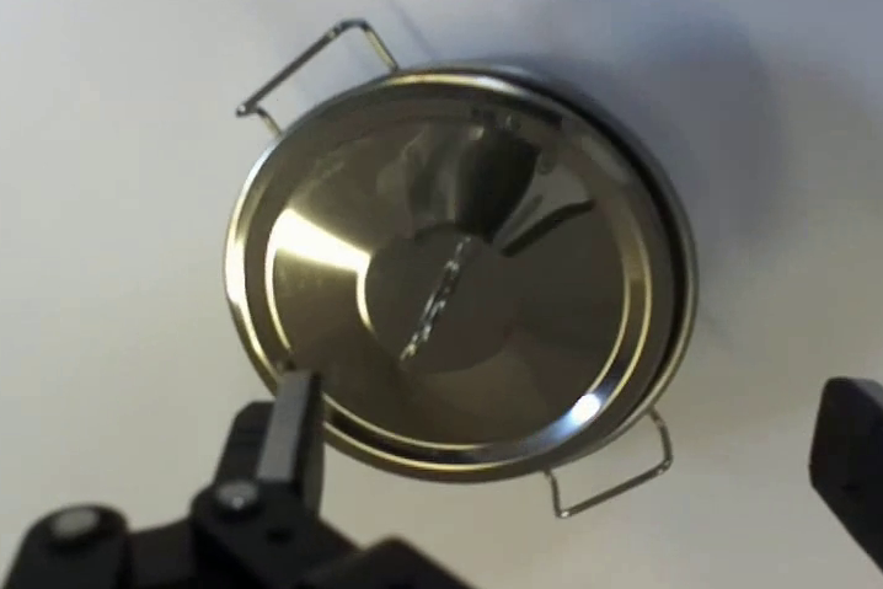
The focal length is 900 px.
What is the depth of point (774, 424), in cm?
24.7
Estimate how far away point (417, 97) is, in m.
0.187
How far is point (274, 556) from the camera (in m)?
0.104
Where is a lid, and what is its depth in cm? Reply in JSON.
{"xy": [458, 247], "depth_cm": 20.0}
